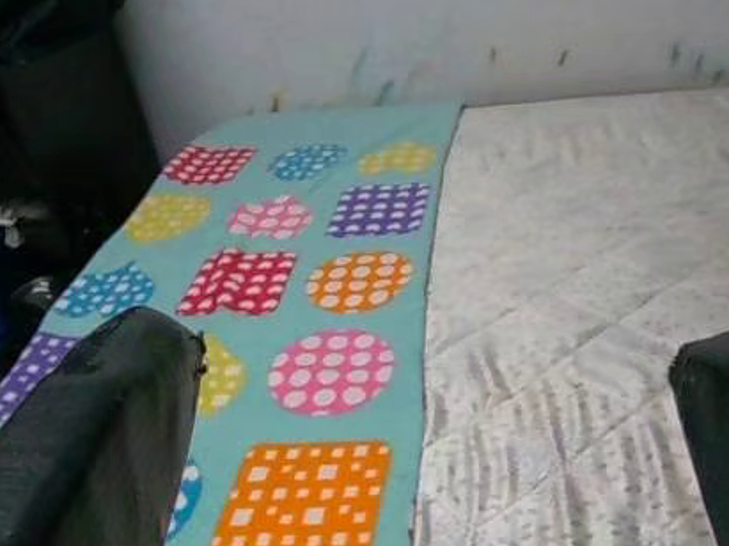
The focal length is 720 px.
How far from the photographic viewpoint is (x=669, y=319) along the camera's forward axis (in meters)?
0.710

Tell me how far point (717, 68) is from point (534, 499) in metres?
0.960

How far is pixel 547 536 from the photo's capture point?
51.8cm

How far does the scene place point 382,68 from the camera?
51.57 inches

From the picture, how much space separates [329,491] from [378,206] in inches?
19.46

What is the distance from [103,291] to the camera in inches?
35.94

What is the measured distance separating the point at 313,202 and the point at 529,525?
613 mm

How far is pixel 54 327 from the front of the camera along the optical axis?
33.77 inches

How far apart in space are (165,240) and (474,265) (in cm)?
42.8

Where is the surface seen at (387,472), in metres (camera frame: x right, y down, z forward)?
(0.019, 0.167, 0.597)

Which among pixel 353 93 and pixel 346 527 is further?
pixel 353 93

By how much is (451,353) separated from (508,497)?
0.190 metres

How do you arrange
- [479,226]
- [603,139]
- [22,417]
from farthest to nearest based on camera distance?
1. [603,139]
2. [479,226]
3. [22,417]

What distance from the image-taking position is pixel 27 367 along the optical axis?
798mm

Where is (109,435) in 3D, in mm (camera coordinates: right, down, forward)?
(-25, 16, 69)

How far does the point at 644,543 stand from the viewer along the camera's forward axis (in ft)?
1.644

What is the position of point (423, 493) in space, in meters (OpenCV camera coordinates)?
(0.046, 0.177, 0.571)

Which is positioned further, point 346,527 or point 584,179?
point 584,179

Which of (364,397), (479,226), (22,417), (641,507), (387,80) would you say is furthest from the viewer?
(387,80)

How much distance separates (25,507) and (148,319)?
0.109ft

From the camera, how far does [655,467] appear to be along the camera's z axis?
1.827 ft

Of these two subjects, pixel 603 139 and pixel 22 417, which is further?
pixel 603 139

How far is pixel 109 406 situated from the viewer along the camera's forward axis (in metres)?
0.071
